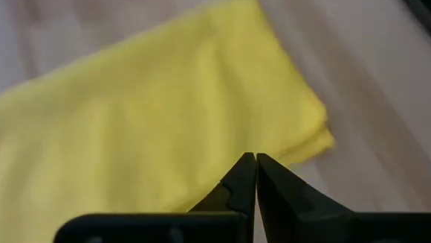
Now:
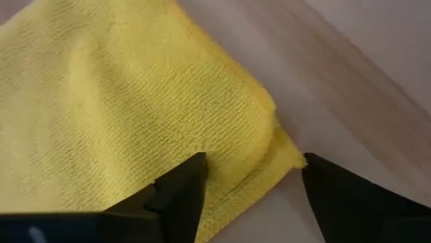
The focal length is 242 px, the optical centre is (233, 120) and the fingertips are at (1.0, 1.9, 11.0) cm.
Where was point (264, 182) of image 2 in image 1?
[309, 151]
